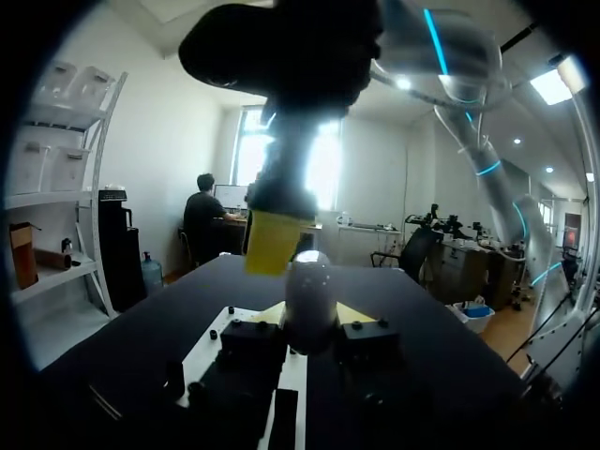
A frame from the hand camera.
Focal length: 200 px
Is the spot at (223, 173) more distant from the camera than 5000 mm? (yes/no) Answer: No.
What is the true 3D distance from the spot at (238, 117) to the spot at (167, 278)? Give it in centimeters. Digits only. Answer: 248.8
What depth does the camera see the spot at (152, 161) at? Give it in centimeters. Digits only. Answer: 143.5
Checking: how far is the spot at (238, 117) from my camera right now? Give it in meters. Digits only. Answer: 2.573
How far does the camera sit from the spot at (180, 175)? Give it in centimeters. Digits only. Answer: 192.3
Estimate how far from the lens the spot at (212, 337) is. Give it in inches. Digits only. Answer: 9.1
